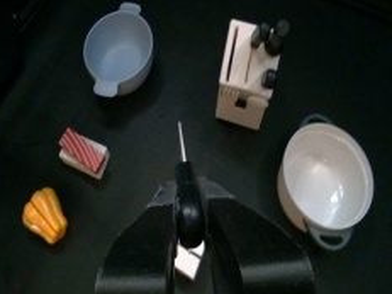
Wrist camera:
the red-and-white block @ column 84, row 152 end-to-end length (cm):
8.6
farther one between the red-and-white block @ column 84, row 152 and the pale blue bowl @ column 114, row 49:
pale blue bowl
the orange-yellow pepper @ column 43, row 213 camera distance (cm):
40.9
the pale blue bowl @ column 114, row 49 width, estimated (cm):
12.8
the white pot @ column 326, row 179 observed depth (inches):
16.4
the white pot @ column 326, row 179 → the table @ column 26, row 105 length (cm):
55.5
